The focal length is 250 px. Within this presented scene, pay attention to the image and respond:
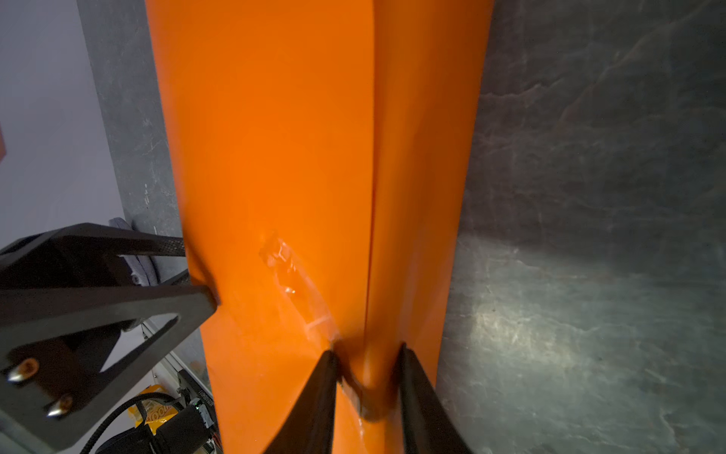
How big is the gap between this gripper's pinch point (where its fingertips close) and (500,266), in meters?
0.079

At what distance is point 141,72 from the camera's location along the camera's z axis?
32.2cm

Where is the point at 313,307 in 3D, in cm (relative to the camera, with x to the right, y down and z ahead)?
(-1.9, 2.9, 8.8)

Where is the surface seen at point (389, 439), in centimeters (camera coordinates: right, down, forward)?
(0.8, 7.3, 9.0)

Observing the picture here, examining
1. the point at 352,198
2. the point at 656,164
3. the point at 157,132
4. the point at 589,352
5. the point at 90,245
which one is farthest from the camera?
the point at 157,132

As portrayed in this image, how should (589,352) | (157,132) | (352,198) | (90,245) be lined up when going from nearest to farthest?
(352,198)
(589,352)
(90,245)
(157,132)

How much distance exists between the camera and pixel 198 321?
128 mm

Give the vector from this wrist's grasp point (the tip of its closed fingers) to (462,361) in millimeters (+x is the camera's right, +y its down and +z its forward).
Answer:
(56, 27, 53)

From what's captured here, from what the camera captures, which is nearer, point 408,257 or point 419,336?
point 408,257

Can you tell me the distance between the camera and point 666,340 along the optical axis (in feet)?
0.320

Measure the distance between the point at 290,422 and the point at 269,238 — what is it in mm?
54

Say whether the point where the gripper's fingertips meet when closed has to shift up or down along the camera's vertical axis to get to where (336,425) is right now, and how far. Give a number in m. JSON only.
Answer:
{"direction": "down", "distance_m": 0.023}

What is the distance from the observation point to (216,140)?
0.327 ft

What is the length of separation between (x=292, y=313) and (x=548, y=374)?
12.5 cm

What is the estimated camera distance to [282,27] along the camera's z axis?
0.067 metres

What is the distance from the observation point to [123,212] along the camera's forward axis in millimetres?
515

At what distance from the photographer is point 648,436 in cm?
10.7

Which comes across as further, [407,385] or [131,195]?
[131,195]

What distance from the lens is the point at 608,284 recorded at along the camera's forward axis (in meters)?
0.104

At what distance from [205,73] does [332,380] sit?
110mm

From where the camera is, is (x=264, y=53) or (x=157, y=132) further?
(x=157, y=132)

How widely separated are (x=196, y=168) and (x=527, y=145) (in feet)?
0.480

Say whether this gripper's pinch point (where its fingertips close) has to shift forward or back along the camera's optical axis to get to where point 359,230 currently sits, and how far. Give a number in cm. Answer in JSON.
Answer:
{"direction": "back", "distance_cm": 2.5}

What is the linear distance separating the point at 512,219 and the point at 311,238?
0.094m

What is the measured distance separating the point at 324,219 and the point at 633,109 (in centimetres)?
11.4

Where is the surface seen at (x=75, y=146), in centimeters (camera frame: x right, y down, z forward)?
(-51.8, -11.9, 45.1)

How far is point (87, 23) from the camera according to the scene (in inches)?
15.90
